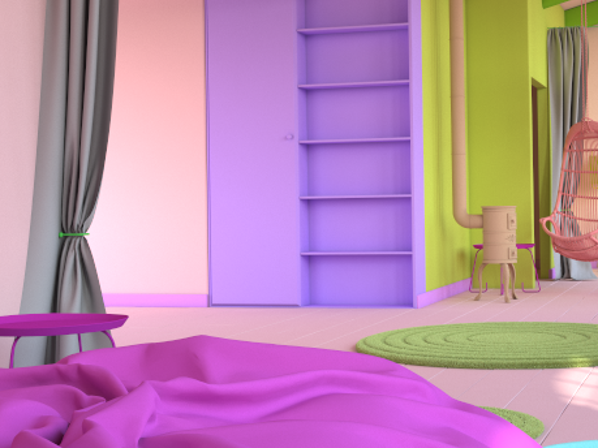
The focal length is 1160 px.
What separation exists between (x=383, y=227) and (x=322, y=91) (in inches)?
50.5

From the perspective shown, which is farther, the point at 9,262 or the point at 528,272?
the point at 528,272

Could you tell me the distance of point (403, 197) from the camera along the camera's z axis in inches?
381

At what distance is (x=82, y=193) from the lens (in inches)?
206

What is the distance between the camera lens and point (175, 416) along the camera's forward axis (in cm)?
259

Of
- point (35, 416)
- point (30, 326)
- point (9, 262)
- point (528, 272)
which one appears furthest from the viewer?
point (528, 272)

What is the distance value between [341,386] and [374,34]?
7.07m

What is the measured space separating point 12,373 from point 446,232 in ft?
25.1

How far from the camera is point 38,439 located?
214 cm

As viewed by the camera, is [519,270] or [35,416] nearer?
[35,416]

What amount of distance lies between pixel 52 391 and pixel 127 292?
745 cm

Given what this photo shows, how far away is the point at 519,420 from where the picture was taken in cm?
441

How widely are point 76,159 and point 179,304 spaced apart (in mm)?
4981

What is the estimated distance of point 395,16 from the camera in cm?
967

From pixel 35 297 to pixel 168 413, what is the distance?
266 cm

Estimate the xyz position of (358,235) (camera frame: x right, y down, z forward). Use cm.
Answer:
(51, 9, 982)

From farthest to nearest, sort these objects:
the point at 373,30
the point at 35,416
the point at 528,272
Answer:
the point at 528,272 > the point at 373,30 > the point at 35,416

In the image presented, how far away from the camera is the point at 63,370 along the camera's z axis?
3076 millimetres

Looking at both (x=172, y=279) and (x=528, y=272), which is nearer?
(x=172, y=279)

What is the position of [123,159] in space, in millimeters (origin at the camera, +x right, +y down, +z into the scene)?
(-1535, -570, 10309)

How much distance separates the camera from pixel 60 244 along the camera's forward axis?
5.32 m

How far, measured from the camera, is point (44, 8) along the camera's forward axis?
527cm

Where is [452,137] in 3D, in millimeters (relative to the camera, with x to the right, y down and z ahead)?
(1349, -761, 10053)
